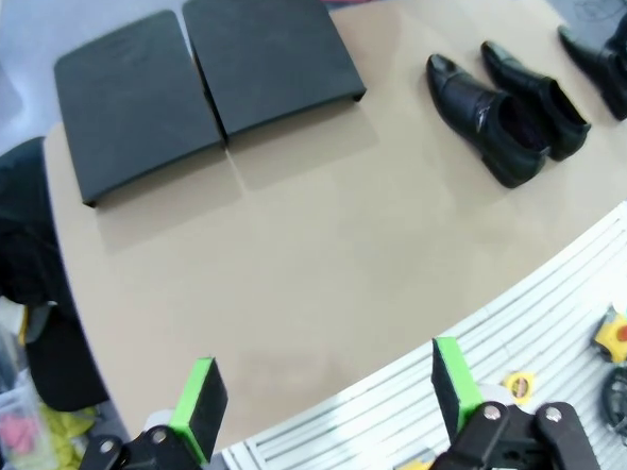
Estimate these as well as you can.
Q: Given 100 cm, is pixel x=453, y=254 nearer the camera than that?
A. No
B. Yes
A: B.
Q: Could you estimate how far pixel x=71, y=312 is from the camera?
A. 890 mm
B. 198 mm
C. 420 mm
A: A.
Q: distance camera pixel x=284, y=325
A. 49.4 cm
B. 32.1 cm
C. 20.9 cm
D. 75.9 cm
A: A.
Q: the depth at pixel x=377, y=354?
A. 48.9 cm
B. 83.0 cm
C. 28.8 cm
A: A.
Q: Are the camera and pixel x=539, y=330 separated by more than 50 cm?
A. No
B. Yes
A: B.
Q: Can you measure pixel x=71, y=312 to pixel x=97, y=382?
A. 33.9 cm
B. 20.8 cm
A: B.
